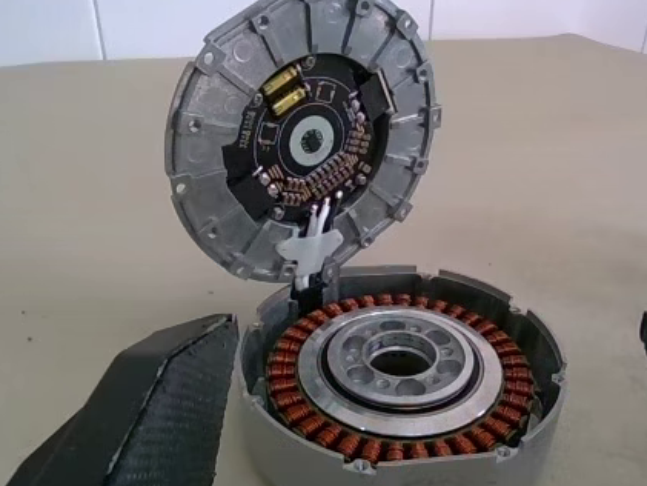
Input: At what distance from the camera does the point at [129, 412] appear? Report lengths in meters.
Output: about 0.067 meters
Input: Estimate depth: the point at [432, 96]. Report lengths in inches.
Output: about 6.6 inches
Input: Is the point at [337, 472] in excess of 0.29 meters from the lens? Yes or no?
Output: no
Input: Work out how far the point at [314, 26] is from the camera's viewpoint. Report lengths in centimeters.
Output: about 14.1 centimeters
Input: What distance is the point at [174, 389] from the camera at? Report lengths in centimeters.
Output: about 7.5 centimeters
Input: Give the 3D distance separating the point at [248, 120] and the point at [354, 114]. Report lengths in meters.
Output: about 0.031 meters
